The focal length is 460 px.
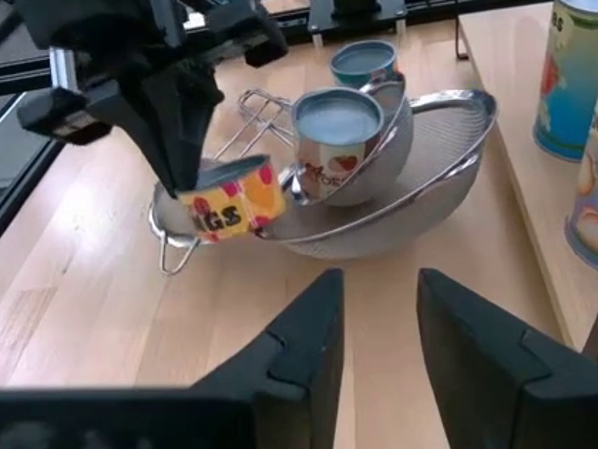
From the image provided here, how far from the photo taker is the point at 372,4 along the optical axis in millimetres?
568

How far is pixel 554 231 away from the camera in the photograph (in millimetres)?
252

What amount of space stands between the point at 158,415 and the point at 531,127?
0.344 metres

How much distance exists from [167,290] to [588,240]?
0.282 m

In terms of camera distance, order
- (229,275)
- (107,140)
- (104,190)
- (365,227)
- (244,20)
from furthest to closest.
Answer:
(107,140) > (104,190) > (229,275) > (244,20) > (365,227)

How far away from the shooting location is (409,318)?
28.7 cm

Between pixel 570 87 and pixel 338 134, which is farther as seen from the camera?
pixel 338 134

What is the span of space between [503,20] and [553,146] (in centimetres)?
21.3

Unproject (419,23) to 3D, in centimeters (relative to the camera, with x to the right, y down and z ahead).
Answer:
(15.3, -25.5, 57.0)

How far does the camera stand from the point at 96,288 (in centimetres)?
37.6

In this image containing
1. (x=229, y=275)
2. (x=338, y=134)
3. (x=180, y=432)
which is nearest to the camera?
(x=180, y=432)

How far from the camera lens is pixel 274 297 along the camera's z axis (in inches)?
12.85

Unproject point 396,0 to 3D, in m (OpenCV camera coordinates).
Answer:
(0.123, -0.281, 0.566)

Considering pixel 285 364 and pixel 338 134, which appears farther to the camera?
pixel 338 134

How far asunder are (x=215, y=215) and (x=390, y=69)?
221mm

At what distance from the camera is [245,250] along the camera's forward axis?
0.366 m

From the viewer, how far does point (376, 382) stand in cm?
26.4

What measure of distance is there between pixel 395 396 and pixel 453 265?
0.099 metres

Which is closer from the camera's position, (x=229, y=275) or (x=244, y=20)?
(x=244, y=20)

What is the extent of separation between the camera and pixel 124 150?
51.4cm

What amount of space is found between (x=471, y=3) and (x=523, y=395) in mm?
603

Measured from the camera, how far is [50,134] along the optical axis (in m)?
0.335

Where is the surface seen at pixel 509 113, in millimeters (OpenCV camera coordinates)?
(160, -84, 335)
